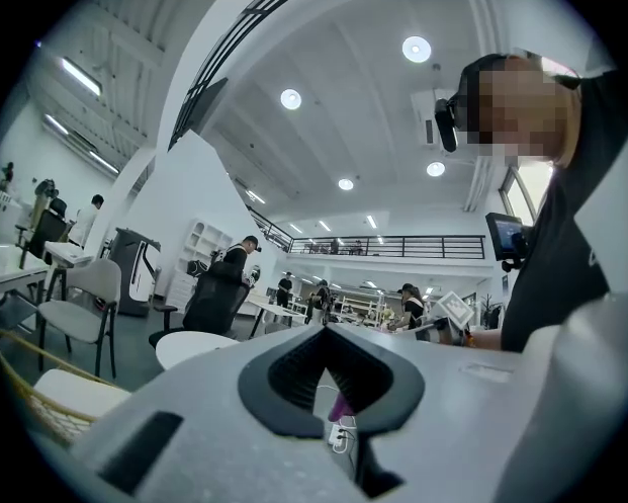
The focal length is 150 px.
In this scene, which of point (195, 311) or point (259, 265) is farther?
point (259, 265)

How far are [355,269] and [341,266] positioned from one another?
0.518 metres

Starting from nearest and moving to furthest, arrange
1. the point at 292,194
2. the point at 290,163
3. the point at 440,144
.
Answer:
1. the point at 440,144
2. the point at 290,163
3. the point at 292,194

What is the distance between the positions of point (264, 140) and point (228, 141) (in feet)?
6.059

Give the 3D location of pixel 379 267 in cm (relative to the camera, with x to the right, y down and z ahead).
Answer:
(215.4, 53.8, 472.3)

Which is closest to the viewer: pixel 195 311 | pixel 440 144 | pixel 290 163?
pixel 195 311

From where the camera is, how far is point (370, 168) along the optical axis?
5.151 metres

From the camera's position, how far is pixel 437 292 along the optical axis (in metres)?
5.015

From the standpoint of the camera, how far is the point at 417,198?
471.2cm

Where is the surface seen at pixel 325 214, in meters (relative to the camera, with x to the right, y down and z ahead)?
(0.502, -1.713, 6.799)

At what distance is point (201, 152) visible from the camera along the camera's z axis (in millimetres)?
2864

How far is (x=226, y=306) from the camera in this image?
1.284 meters

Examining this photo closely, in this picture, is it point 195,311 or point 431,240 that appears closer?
point 195,311

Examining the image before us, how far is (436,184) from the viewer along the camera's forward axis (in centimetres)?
434.4

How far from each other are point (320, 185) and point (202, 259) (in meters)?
5.636

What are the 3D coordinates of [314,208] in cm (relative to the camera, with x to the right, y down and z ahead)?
(-0.7, -205.0, 716.2)

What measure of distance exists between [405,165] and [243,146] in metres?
6.556

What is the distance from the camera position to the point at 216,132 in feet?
16.031

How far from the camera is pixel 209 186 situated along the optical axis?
10.323 feet

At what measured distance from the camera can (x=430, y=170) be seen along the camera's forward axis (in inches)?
132.69

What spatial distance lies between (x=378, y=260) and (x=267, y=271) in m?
3.673

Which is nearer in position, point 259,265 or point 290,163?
point 259,265

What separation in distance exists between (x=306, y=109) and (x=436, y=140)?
386.5 centimetres
